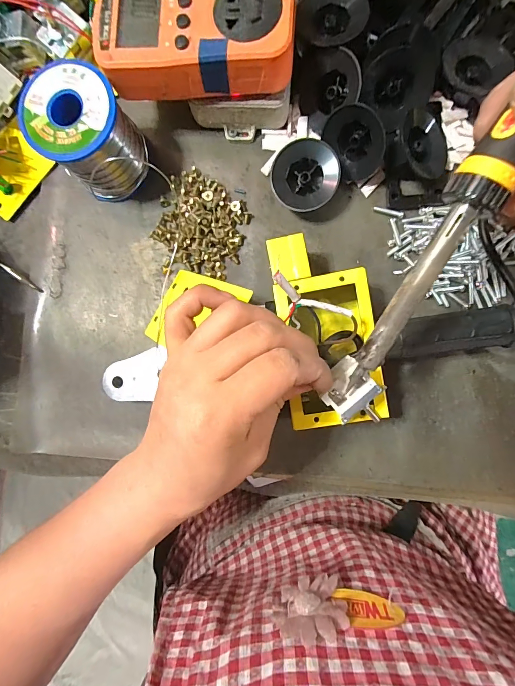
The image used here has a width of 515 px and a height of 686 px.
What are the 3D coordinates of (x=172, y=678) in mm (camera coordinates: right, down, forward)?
(-38, 152, 152)

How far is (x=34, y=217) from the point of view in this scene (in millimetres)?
285

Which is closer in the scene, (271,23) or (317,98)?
(271,23)

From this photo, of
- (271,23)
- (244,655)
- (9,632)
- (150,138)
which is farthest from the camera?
(150,138)

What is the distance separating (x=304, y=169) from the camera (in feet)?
0.810

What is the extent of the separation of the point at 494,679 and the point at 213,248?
0.939ft

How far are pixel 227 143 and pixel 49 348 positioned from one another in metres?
0.219

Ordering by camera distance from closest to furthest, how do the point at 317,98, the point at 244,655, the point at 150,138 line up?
the point at 244,655 → the point at 317,98 → the point at 150,138

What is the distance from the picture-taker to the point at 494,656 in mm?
156

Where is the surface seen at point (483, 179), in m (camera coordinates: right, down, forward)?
(0.093, -0.067, 0.138)

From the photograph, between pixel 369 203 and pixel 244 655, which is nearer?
pixel 244 655

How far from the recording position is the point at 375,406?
0.213 meters

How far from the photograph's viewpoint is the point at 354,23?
23.1cm

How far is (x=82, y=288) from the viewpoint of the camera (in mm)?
275

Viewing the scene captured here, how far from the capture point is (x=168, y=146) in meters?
0.274

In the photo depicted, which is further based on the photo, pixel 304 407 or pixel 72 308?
pixel 72 308

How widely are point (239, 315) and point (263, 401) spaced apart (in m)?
0.046

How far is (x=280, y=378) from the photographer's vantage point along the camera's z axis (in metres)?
0.148

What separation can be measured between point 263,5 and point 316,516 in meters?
0.367

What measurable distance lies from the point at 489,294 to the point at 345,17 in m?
0.220

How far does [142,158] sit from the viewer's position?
0.265 m

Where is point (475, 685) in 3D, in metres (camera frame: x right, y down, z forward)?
(0.093, 0.146, 0.144)

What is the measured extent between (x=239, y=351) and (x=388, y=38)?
240 mm
